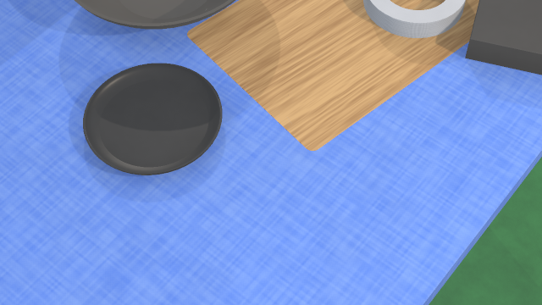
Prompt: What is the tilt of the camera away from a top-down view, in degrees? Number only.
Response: 35

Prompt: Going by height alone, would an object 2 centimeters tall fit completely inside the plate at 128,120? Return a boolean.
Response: False

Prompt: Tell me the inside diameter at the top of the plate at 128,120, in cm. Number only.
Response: 14

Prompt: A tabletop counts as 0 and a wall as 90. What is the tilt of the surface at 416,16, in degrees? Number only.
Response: 0

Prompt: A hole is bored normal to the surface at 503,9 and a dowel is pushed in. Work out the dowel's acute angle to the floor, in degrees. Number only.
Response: 90

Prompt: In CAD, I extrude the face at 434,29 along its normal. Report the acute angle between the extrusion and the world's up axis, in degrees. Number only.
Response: 90

